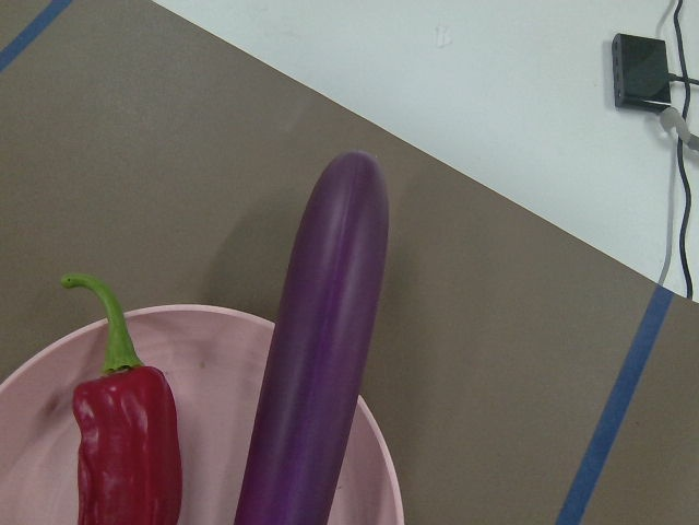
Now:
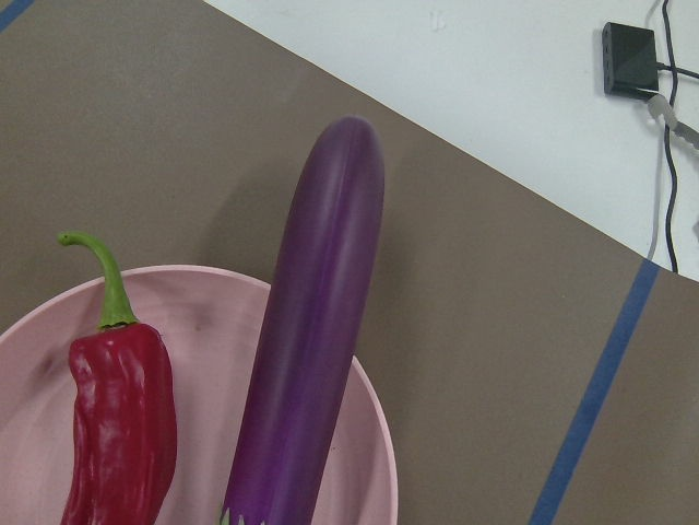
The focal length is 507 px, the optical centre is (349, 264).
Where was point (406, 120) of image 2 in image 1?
[411, 147]
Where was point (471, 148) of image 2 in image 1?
[478, 166]
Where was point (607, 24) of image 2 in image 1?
[617, 35]
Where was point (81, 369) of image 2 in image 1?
[84, 415]
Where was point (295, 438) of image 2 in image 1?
[299, 487]
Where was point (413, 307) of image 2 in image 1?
[420, 340]
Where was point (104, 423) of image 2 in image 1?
[107, 470]
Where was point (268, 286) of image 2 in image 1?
[272, 324]
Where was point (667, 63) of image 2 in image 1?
[680, 74]
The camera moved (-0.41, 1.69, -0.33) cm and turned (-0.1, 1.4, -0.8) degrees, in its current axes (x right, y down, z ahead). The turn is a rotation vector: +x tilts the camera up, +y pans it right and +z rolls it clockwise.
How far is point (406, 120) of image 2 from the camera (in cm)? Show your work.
Same point in image 1: (411, 147)
Lens distortion: small
Without the rotation = (411, 147) rotated by (0.1, -1.4, 0.8) degrees = (400, 147)
Parallax in y = 147 - 120 = 27 px
Pixels from centre = 147 - 264 = -117 px
Depth = (focal length * move down - pixels from centre * move ahead) / parallax = (507 * 1.69 - (-117) * (-0.33)) / 27 = (856.83 - 38.61) / 27 = 818.22 / 27 = 30.3 cm
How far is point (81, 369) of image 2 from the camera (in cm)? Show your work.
Same point in image 1: (84, 415)
Lens distortion: small
Without the rotation = (84, 415) rotated by (0.1, -1.4, 0.8) degrees = (66, 412)
Parallax in y = 412 - 369 = 43 px
Pixels from centre = 412 - 264 = 148 px
Depth = (focal length * move down - pixels from centre * move ahead) / parallax = (507 * 1.69 - 148 * (-0.33)) / 43 = (856.83 - (-48.84)) / 43 = 905.67 / 43 = 21.1 cm
